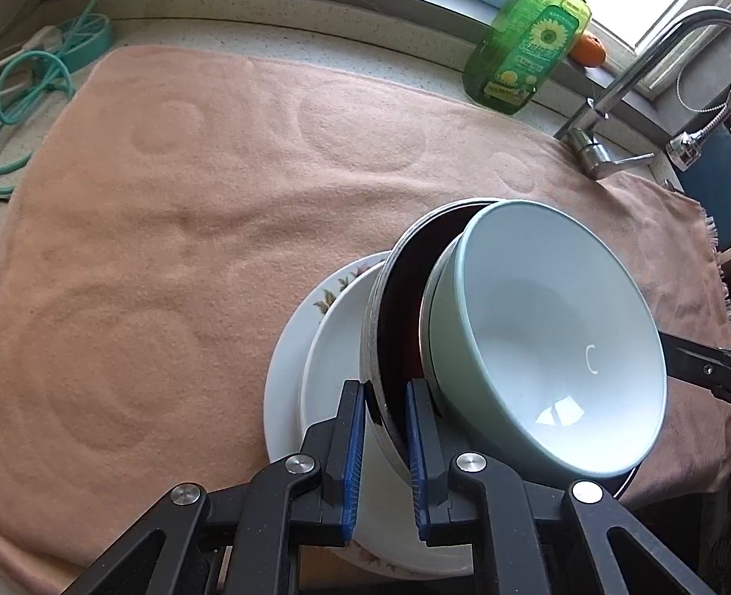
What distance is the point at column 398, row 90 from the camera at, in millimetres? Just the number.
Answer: 349
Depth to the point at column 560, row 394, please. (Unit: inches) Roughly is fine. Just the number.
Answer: 6
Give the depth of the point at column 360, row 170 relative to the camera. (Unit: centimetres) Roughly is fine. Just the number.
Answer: 29
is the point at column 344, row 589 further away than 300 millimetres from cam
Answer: no
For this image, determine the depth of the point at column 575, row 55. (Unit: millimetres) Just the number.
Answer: 445
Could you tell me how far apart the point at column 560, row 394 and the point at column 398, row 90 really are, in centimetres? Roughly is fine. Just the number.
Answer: 33
